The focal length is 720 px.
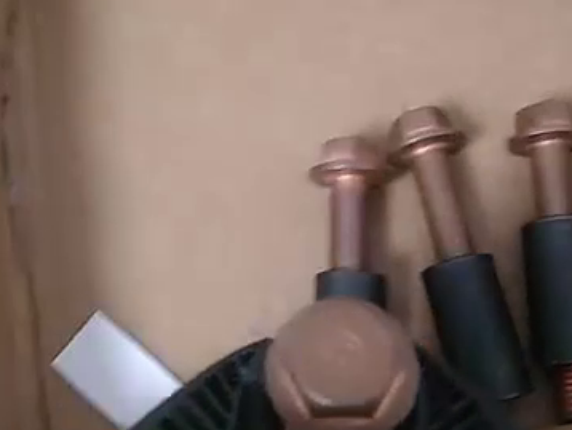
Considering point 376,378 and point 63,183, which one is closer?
point 376,378

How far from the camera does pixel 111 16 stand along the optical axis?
0.22 metres

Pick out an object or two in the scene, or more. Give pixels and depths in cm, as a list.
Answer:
- cardboard box (253, 51): 20.6 cm
- copper bolt (341, 384): 10.4 cm

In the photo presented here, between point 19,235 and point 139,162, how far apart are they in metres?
0.04

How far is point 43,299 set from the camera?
7.86 inches

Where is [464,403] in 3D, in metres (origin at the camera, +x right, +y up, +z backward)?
(0.027, -0.029, -0.106)

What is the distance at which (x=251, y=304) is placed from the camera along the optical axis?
0.617 feet

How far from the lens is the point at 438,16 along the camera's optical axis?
7.79 inches

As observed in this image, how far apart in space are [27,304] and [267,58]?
0.303 feet

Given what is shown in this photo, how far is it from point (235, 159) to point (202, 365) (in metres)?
0.06

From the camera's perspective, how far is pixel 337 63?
7.88 inches

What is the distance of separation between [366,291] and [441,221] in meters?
0.03

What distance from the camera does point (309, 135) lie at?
0.645 feet

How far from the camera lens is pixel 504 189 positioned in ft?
0.59

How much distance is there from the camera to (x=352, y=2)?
20.4 cm

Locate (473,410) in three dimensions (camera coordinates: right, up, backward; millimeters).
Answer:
(28, -29, -105)

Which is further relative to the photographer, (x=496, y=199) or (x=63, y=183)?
(x=63, y=183)

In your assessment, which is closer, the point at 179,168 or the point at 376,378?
the point at 376,378
